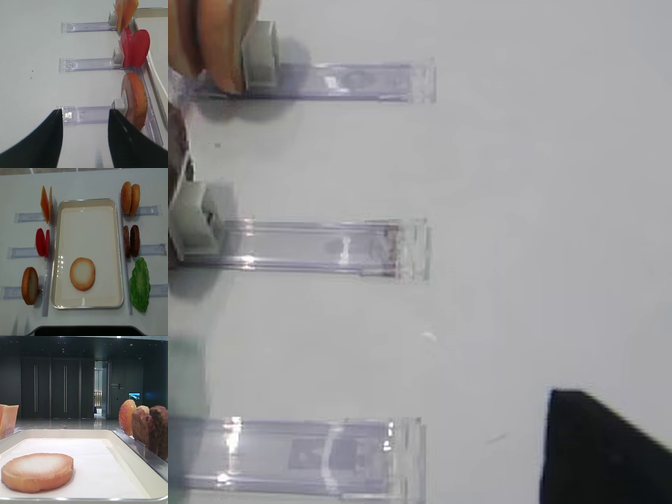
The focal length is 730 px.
### Tell the distance of the fingers tips to the lettuce holder at (x=287, y=454). I need it in inches. A rough figure will do.
About 9 in

